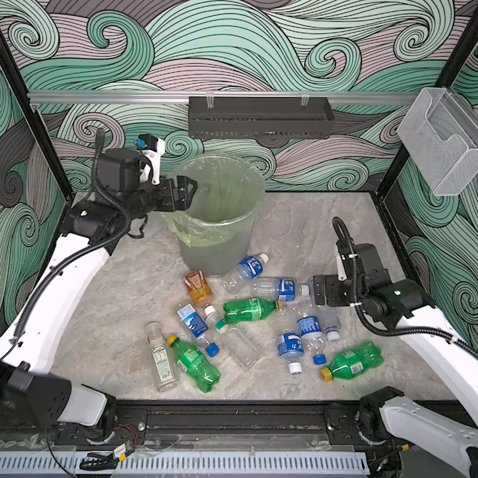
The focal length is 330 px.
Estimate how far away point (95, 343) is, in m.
0.878
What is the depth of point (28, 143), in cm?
102.2
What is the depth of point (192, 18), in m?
0.829
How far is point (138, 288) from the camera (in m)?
0.988
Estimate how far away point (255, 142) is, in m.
1.122
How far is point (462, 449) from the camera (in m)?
0.467
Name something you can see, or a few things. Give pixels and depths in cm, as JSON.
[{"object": "white slotted cable duct", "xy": [128, 462], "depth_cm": 71.1}, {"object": "black base rail", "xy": [219, 424], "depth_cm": 76.5}, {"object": "clear empty bottle white cap", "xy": [238, 349], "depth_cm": 86.5}, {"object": "orange juice bottle", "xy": [194, 281], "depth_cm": 93.4}]
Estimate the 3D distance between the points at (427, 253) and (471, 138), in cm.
37.4
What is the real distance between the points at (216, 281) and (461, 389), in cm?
63.5
